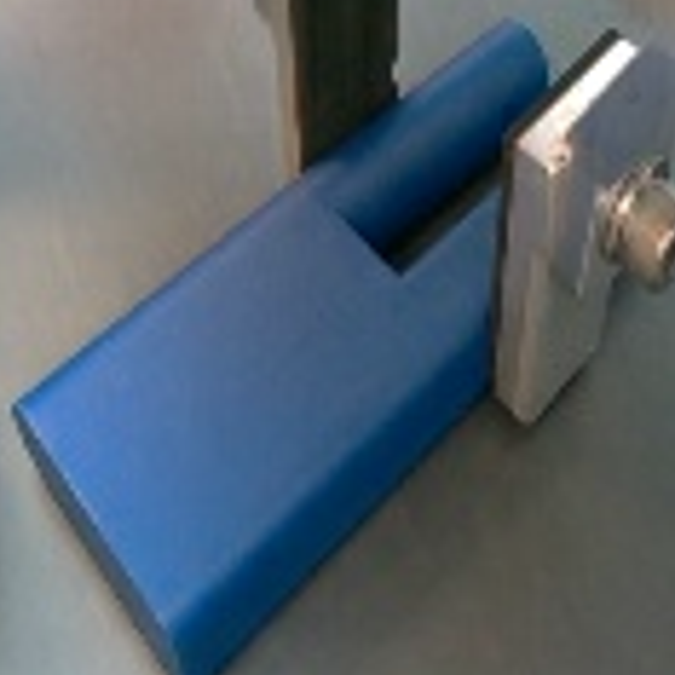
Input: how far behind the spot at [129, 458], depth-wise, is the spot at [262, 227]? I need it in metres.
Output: Around 0.021m.
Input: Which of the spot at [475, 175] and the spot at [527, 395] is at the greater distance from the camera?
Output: The spot at [475, 175].
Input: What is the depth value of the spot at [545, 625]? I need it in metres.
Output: Around 0.122m.
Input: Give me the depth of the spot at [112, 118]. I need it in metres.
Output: Around 0.173m.
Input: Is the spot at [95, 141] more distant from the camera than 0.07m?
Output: Yes.
